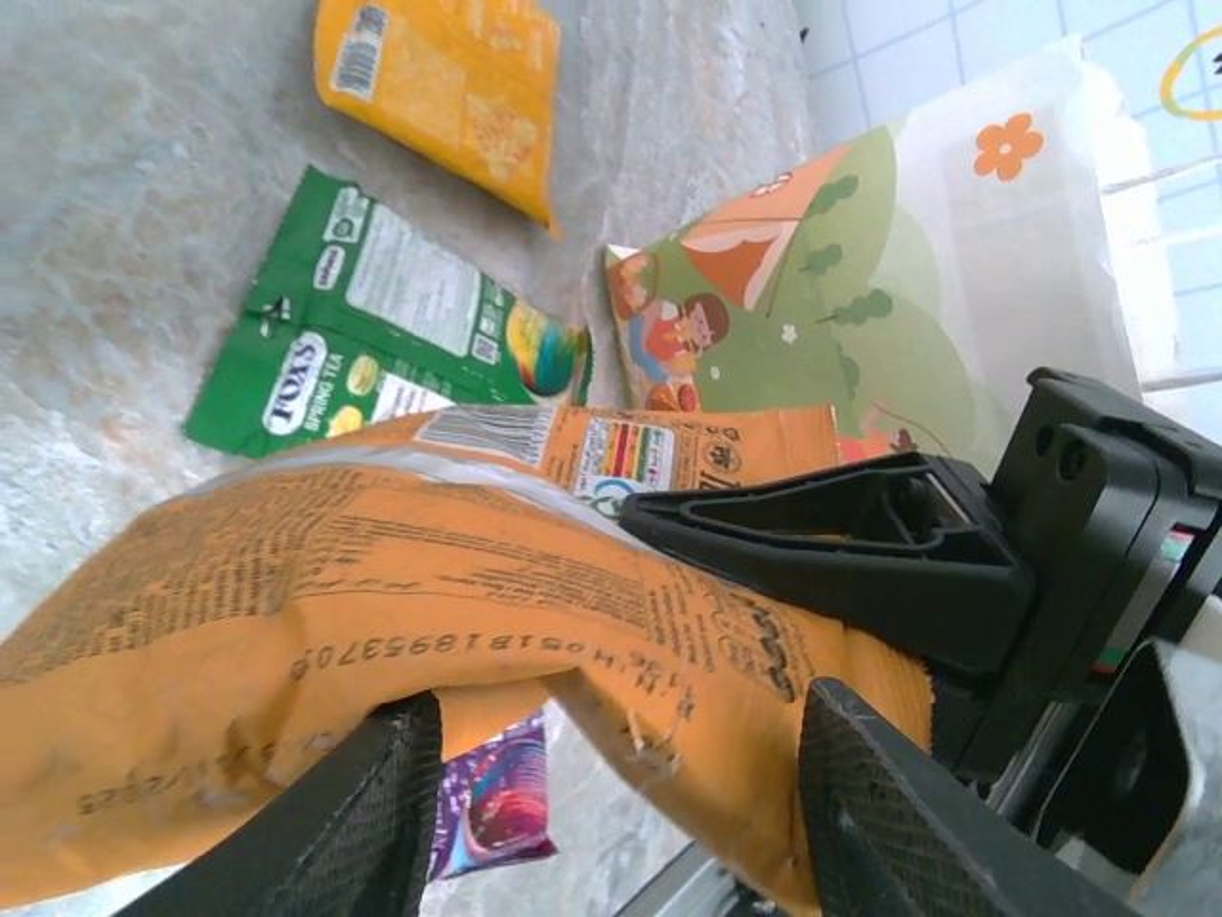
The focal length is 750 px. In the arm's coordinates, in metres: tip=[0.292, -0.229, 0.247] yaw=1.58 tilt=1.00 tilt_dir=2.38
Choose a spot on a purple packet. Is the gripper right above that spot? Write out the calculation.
Purple packet: pixel (493, 788)
Where the gripper would land: (619, 720)
Offset right in the picture ≈ 0.144 m, ignoring height (the point only appears left of the landing spot because of the viewpoint)
Offset up in the picture ≈ -0.068 m
Picture right, in the arm's axes = (cos(yaw), sin(yaw)) = (cos(1.58), sin(1.58)) = (-0.009, 1.000)
Picture up, in the arm's axes = (-sin(yaw), cos(yaw)) = (-1.000, -0.009)
Move = offset right × picture right + offset up × picture up = 0.144 × (-0.009, 1.000) + (-0.068) × (-1.000, -0.009) = (0.067, 0.145) m
New position = tip + move = (0.292, -0.229) + (0.067, 0.145) = (0.359, -0.084) m
Length of the move = √(0.067² + 0.145²) = 0.160 m
Lined up (within 0.02 m)? 0.160 ≥ 0.02, so no
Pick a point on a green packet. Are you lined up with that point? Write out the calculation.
Green packet: pixel (367, 323)
Where the gripper would land: (619, 720)
Offset right in the picture ≈ 0.076 m, ignoring height (the point only appears left of the landing spot because of the viewpoint)
Offset up in the picture ≈ 0.128 m
Picture right, in the arm's axes = (cos(yaw), sin(yaw)) = (cos(1.58), sin(1.58)) = (-0.009, 1.000)
Picture up, in the arm's axes = (-sin(yaw), cos(yaw)) = (-1.000, -0.009)
Move = offset right × picture right + offset up × picture up = 0.076 × (-0.009, 1.000) + 0.128 × (-1.000, -0.009) = (-0.129, 0.075) m
New position = tip + move = (0.292, -0.229) + (-0.129, 0.075) = (0.163, -0.154) m
Length of the move = √((-0.129)² + 0.075²) = 0.149 m
Lined up (within 0.02 m)? 0.149 ≥ 0.02, so no
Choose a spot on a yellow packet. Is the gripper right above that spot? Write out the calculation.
Yellow packet: pixel (451, 77)
Where the gripper would land: (619, 720)
Offset right in the picture ≈ 0.112 m, ignoring height (the point only appears left of the landing spot because of the viewpoint)
Offset up in the picture ≈ 0.263 m
Picture right, in the arm's axes = (cos(yaw), sin(yaw)) = (cos(1.58), sin(1.58)) = (-0.009, 1.000)
Picture up, in the arm's axes = (-sin(yaw), cos(yaw)) = (-1.000, -0.009)
Move = offset right × picture right + offset up × picture up = 0.112 × (-0.009, 1.000) + 0.263 × (-1.000, -0.009) = (-0.264, 0.110) m
New position = tip + move = (0.292, -0.229) + (-0.264, 0.110) = (0.028, -0.119) m
Length of the move = √((-0.264)² + 0.110²) = 0.286 m
Lined up (within 0.02 m)? 0.286 ≥ 0.02, so no
